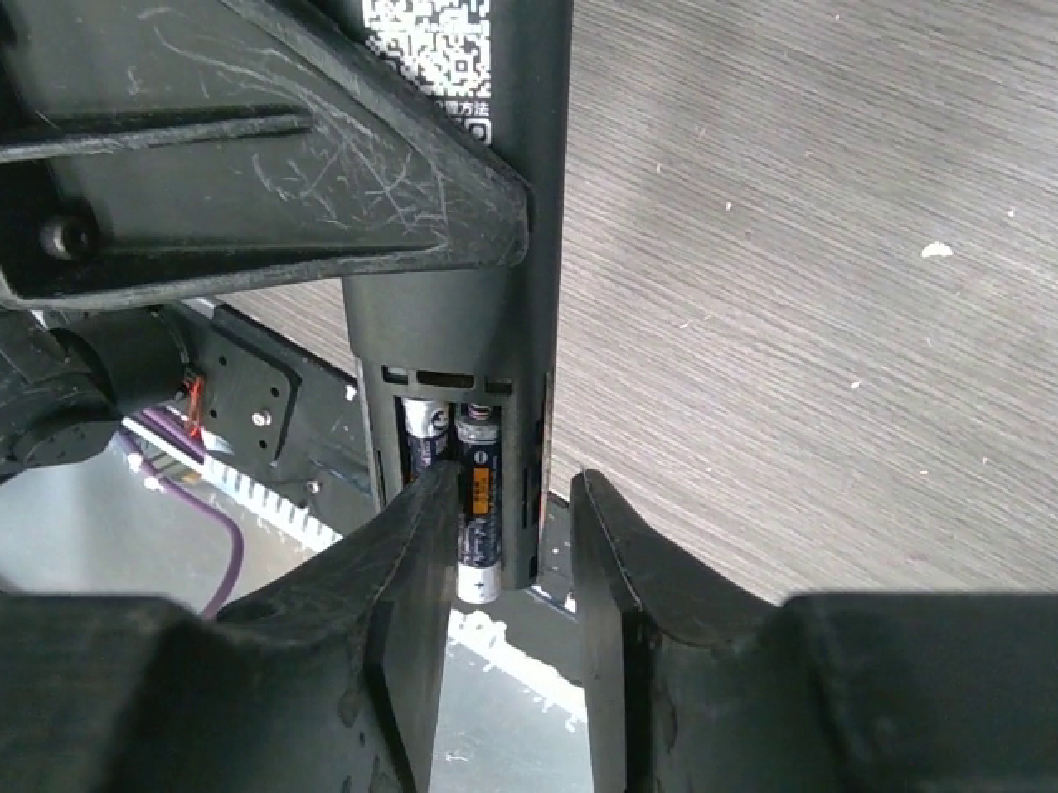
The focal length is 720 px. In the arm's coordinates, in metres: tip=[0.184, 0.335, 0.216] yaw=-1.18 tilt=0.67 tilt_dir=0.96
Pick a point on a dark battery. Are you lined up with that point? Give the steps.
Dark battery: at (427, 412)
Spot straight below the gripper: (511, 478)
Gap right in the image ≈ -0.012 m
Gap up in the image ≈ 0.017 m
Image right, in the arm's axes = (cos(yaw), sin(yaw)) = (cos(-1.18), sin(-1.18)) = (0.381, -0.925)
Image up, in the arm's axes = (-sin(yaw), cos(yaw)) = (0.925, 0.381)
Move = gap right × image right + gap up × image up = -0.012 × (0.381, -0.925) + 0.017 × (0.925, 0.381) = (0.011, 0.018) m
Goal = tip + move = (0.184, 0.335) + (0.011, 0.018) = (0.195, 0.353) m
Length of the move = √(0.011² + 0.018²) = 0.021 m
Lined up (within 0.02 m)? 0.021 ≥ 0.02, so no
